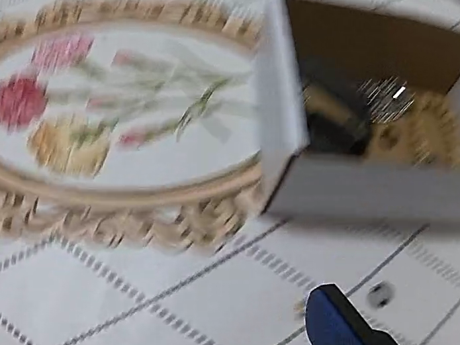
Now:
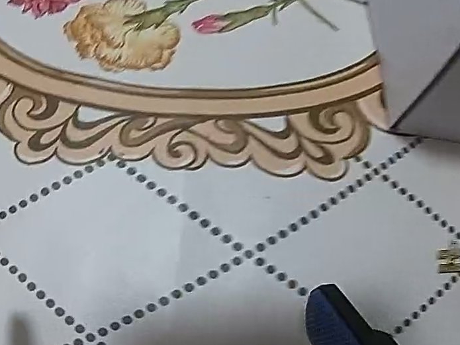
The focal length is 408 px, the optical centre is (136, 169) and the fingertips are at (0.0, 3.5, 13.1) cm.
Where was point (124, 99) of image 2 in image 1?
[68, 196]
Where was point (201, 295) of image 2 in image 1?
[115, 329]
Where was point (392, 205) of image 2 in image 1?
[256, 270]
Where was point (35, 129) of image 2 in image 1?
[7, 215]
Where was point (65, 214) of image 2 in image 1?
[27, 277]
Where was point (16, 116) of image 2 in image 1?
out of view
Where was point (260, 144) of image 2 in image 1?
[160, 227]
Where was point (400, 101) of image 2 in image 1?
[266, 193]
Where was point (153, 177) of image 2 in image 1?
[85, 252]
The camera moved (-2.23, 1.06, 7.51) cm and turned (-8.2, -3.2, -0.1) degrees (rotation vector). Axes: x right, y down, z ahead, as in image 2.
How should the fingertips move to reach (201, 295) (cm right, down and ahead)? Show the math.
Match in image 1: (115, 329)
Lens distortion: too large to triangulate
Estimated depth ≈ 13.6 cm
Right of the camera ≈ 2.3 cm
Down from the camera ≈ 4.4 cm
Offset = (right, down, depth) - fingertips = (2.3, 4.4, 13.6) - (0.0, 3.5, 13.1) = (2.3, 0.9, 0.5) cm
Would the fingertips close on that exact spot? maybe
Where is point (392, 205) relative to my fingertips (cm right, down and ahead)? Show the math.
Match in image 1: (256, 270)
Lens distortion: too large to triangulate
Estimated depth ≈ 13.8 cm
Right of the camera ≈ 10.1 cm
Down from the camera ≈ 1.4 cm
Offset = (right, down, depth) - fingertips = (10.1, 1.4, 13.8) - (0.0, 3.5, 13.1) = (10.1, -2.1, 0.7) cm
Would the fingertips close on that exact spot? no
